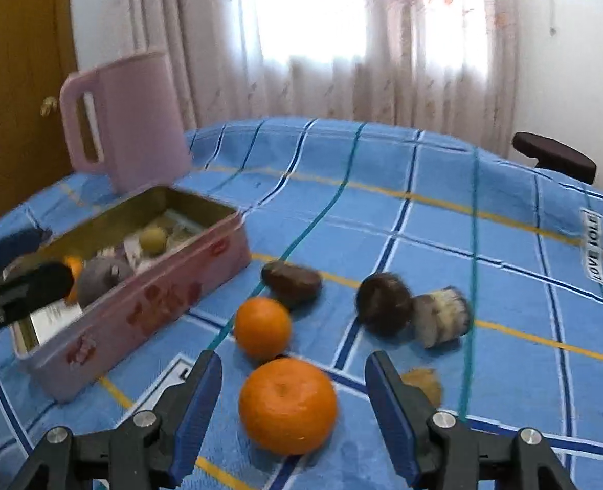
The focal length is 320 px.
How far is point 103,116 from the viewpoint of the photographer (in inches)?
14.43

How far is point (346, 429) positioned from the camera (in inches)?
5.41

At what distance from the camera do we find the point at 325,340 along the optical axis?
0.617 feet

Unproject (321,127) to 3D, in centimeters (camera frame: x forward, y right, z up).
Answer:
(42.1, 2.9, 16.7)

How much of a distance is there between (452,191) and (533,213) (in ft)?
0.32

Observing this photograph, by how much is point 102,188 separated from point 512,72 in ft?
8.01

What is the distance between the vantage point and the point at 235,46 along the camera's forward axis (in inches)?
36.54

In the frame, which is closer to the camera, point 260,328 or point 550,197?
point 260,328

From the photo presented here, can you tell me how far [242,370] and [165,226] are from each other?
207mm

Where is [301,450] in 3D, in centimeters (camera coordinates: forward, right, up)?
(11.7, 0.1, -9.0)

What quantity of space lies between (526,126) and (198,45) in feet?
7.29

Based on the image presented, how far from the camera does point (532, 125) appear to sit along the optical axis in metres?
1.75

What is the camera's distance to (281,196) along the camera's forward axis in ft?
1.19

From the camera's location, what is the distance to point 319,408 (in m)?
0.12

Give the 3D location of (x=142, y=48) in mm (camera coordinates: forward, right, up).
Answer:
(753, -483, 632)

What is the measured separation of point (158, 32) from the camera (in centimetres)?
74.7

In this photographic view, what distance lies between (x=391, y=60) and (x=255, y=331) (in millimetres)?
1405

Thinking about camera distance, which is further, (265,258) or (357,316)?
(265,258)

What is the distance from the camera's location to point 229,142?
1.560 ft

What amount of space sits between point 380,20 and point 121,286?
1422 mm

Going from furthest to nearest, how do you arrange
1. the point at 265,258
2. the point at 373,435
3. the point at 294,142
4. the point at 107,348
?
the point at 294,142
the point at 265,258
the point at 107,348
the point at 373,435

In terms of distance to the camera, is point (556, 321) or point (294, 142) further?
point (294, 142)

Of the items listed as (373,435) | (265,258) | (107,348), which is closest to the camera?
(373,435)
